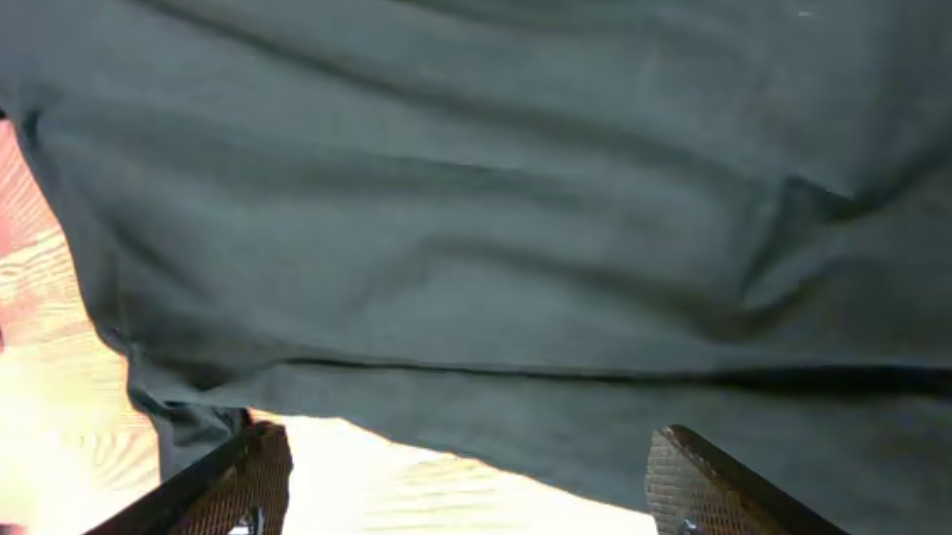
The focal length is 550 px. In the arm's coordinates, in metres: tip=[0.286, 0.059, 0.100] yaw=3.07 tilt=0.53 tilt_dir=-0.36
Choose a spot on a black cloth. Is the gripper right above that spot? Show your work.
Black cloth: at (519, 202)
Where the gripper would land: (628, 275)
Gap right in the image ≈ -0.042 m
Gap up in the image ≈ 0.020 m
Image right, in the arm's axes = (cos(yaw), sin(yaw)) = (cos(3.07), sin(3.07)) = (-0.997, 0.072)
Image up, in the arm's axes = (-sin(yaw), cos(yaw)) = (-0.072, -0.997)
Move = gap right × image right + gap up × image up = -0.042 × (-0.997, 0.072) + 0.020 × (-0.072, -0.997) = (0.040, -0.023) m
Target = tip + move = (0.286, 0.059) + (0.040, -0.023) = (0.326, 0.036) m
Distance to move = √(0.040² + (-0.023)²) = 0.046 m
Lined up (within 0.02 m)? 0.046 ≥ 0.02, so no
